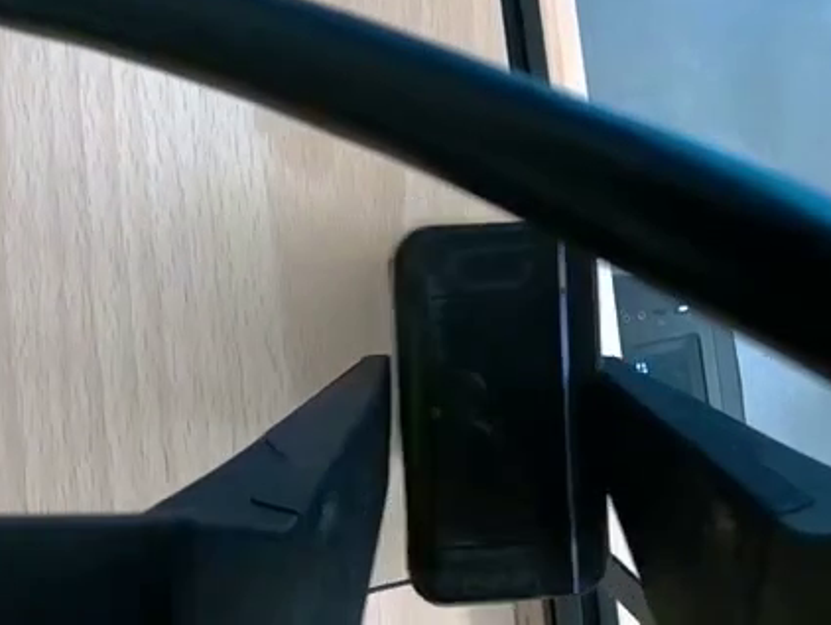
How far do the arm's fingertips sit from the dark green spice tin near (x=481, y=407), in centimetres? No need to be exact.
2 cm

